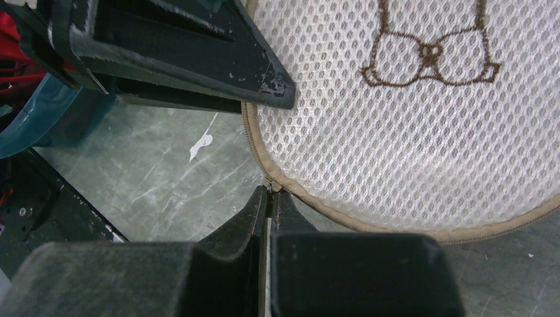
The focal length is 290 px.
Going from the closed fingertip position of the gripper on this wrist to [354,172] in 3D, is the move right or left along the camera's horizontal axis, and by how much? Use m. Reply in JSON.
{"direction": "right", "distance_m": 0.039}

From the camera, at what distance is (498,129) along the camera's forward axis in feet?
0.410

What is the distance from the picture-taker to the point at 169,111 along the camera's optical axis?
0.306 meters

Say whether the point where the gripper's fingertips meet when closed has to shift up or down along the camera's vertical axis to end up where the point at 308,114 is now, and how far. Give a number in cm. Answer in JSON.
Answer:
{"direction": "up", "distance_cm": 3.9}

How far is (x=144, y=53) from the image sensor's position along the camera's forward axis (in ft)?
0.320

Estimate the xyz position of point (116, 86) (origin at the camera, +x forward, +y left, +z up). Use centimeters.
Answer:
(13.5, 8.0, 3.4)

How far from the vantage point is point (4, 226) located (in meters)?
0.344

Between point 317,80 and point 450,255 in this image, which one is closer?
point 317,80

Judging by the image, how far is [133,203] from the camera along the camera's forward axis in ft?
0.973

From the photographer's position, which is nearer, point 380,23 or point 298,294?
point 298,294

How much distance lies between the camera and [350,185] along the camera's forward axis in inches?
5.36

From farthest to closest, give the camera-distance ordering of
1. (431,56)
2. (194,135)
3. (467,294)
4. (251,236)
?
(194,135) → (467,294) → (431,56) → (251,236)

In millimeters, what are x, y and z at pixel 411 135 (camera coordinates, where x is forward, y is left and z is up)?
(131, -58, 10)

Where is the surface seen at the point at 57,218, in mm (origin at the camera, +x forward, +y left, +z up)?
(327, 262, -70)

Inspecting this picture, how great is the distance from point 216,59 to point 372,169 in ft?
0.278

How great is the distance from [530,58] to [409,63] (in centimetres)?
4.6

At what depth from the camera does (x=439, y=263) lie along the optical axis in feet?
0.104

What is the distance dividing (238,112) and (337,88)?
5.2cm

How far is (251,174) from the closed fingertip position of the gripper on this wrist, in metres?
0.112

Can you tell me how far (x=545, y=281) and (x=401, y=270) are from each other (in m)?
0.219

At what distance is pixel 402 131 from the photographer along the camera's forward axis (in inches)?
5.17

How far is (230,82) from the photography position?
11.5cm

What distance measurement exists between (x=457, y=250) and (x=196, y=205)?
217mm

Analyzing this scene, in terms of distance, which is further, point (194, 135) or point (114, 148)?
point (114, 148)

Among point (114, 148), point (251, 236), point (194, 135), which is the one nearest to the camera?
point (251, 236)

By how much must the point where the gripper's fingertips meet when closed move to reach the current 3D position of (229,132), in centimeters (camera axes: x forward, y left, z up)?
(12.6, 4.8, 4.3)

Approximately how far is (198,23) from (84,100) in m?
0.287
